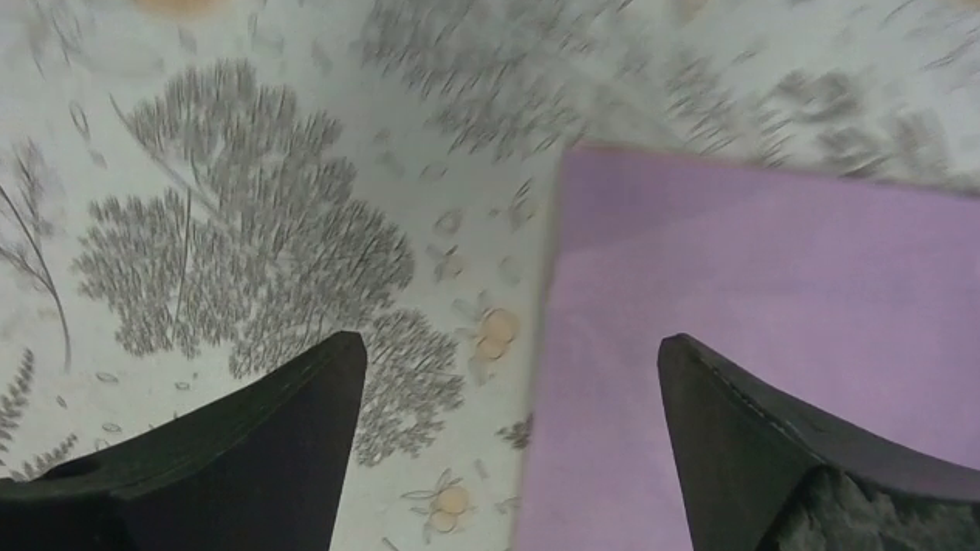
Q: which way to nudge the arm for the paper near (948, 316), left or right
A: right
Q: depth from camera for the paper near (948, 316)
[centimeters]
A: 23.3
